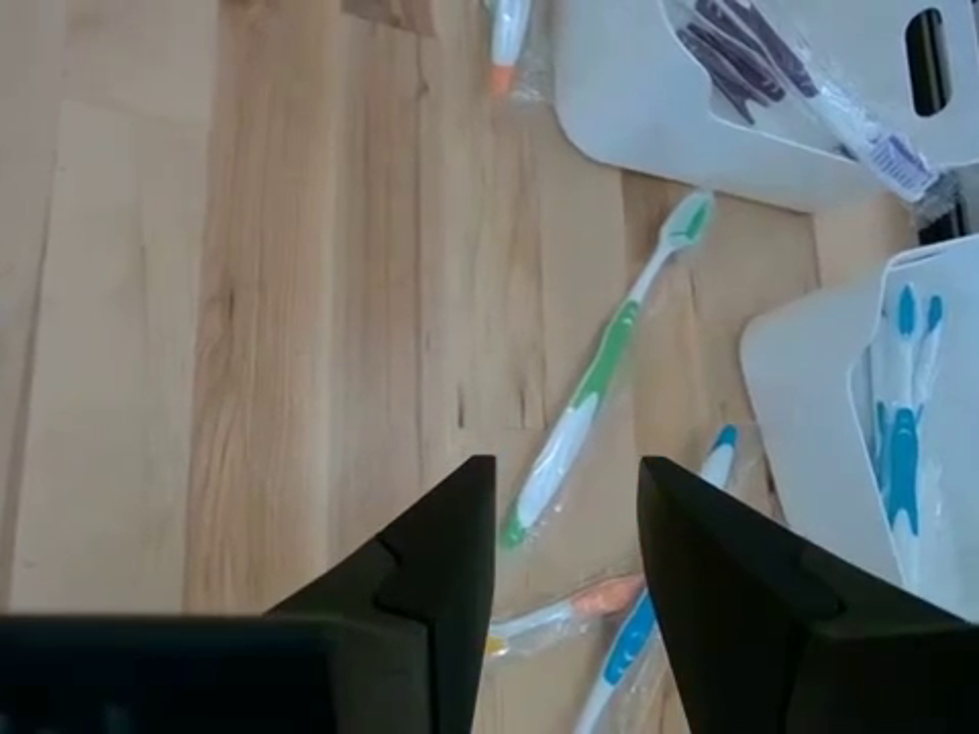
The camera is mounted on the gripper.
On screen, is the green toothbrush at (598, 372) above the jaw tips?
Yes
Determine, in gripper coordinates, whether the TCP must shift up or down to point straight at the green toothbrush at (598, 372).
Down
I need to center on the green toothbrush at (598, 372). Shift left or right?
Right
